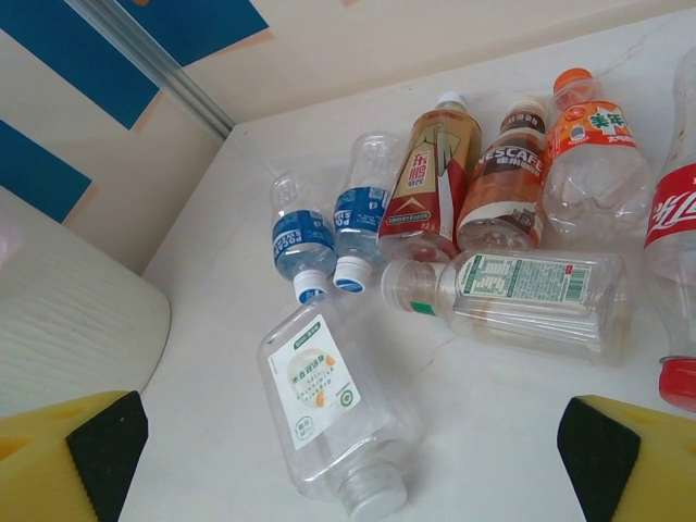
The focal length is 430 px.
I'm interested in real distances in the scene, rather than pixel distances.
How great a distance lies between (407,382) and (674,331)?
174 mm

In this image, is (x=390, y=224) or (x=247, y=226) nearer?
(x=390, y=224)

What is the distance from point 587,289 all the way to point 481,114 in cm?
26.5

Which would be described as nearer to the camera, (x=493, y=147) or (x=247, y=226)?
(x=493, y=147)

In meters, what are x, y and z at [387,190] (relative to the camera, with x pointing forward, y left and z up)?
(0.389, -0.038, 0.064)

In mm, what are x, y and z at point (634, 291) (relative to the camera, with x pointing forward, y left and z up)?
(270, -184, -20)

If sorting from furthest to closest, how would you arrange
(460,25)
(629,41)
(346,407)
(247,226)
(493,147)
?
1. (247,226)
2. (460,25)
3. (629,41)
4. (493,147)
5. (346,407)

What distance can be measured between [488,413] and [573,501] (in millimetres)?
66

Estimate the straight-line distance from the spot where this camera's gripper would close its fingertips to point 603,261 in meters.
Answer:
0.208

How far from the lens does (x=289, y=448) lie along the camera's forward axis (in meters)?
0.294

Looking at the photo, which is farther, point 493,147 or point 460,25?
point 460,25

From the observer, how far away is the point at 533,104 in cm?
36.8

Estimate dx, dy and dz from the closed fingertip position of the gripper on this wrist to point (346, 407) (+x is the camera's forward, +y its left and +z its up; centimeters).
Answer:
(19.1, 0.1, -6.4)

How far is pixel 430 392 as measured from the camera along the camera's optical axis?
1.029 ft

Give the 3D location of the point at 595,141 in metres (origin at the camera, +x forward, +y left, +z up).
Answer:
(0.278, -0.164, 0.078)

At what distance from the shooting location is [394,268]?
0.333 m

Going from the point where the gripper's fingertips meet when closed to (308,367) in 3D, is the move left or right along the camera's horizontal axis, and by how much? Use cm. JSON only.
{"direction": "left", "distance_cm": 3.0}

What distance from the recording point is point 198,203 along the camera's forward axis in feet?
2.370

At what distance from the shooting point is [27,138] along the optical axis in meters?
0.623

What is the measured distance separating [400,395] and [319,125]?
1.411ft

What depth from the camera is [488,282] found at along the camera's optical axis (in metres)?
0.268

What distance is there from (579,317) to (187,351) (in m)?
0.430

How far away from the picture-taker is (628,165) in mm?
269

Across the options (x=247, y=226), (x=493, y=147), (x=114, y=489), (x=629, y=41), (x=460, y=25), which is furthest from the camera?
(x=247, y=226)

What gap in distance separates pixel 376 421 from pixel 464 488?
0.068 m

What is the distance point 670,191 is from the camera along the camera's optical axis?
237 millimetres

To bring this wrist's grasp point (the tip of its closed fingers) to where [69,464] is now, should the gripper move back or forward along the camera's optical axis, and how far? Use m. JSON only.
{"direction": "back", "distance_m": 0.023}
